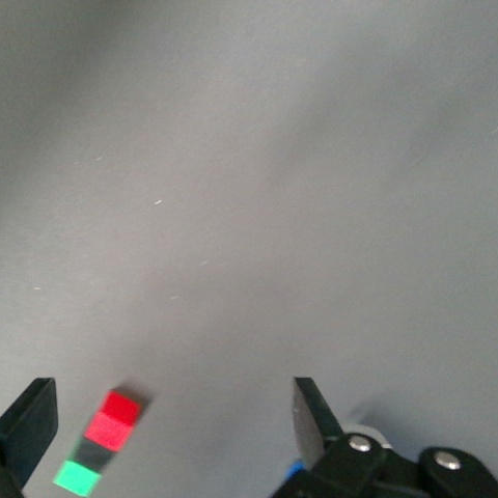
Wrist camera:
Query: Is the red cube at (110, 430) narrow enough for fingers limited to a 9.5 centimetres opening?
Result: Yes
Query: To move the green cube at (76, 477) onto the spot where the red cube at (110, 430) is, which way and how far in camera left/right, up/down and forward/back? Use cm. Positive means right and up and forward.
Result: [3.7, 5.5, -1.5]
